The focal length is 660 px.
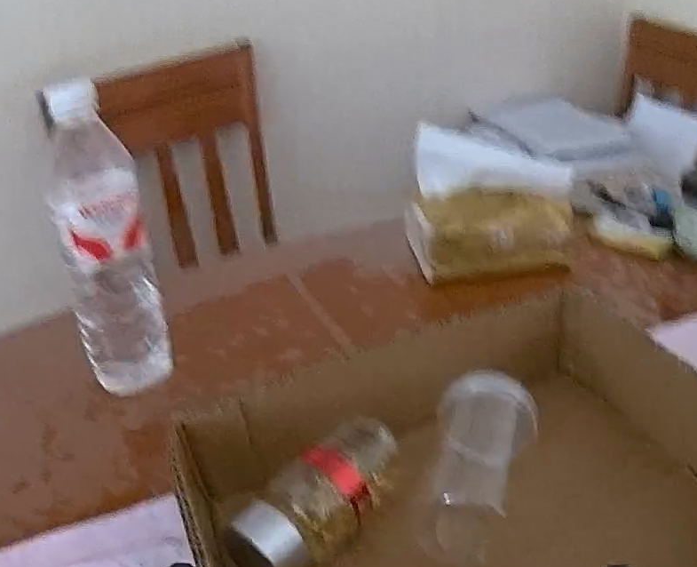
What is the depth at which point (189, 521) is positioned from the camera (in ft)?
0.84

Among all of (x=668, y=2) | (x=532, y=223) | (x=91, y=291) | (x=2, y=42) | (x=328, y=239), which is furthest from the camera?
(x=668, y=2)

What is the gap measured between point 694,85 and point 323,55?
783mm

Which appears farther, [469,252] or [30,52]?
[30,52]

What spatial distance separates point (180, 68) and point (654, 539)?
106.9 centimetres

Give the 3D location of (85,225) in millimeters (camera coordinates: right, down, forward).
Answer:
(-167, -42, 401)

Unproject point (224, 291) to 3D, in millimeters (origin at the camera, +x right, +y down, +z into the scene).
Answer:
(-109, 6, 579)

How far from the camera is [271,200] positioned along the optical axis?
49.05 inches

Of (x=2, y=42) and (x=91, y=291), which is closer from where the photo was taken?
(x=91, y=291)

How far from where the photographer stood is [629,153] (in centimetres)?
121.0

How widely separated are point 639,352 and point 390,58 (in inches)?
43.04

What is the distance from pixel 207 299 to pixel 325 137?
81.4 cm

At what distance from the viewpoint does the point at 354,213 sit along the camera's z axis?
4.641 feet

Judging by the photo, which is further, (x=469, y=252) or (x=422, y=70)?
(x=422, y=70)

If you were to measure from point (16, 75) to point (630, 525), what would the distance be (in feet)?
3.76

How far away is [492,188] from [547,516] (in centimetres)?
31.9

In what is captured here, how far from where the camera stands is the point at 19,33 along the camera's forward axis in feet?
3.27

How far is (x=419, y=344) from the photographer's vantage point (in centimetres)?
35.9

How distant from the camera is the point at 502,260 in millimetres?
551

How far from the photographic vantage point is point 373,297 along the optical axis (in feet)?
1.79

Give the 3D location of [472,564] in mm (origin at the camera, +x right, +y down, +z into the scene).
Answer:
(57, 130, 284)

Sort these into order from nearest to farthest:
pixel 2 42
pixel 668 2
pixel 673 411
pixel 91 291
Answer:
1. pixel 673 411
2. pixel 91 291
3. pixel 2 42
4. pixel 668 2

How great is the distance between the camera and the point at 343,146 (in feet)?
4.42
